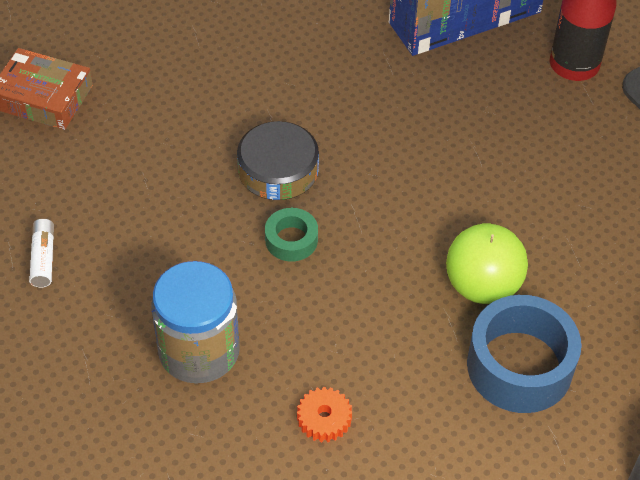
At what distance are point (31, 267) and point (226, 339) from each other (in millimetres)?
230

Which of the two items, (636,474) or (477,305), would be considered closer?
(636,474)

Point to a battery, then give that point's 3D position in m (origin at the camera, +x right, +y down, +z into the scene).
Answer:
(41, 253), at (-0.275, 0.013, 1.303)

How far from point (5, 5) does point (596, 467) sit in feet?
2.797

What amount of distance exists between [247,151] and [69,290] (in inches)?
9.12

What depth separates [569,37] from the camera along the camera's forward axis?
1.434 metres

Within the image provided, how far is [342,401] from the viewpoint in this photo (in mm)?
1217

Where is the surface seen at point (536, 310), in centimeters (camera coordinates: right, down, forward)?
(20.4, 6.6, 124.4)

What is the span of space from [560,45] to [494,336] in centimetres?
37.0

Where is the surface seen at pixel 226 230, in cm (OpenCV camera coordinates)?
(-9.6, -1.0, 134.9)

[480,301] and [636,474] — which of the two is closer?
[636,474]

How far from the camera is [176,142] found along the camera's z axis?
1418 mm

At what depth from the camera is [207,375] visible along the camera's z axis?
1.227 metres

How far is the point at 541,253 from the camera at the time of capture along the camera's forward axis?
1337 mm

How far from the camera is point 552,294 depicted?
51.48 inches

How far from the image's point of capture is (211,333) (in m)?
1.177

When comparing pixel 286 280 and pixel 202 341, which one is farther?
pixel 286 280

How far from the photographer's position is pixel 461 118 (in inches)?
56.84
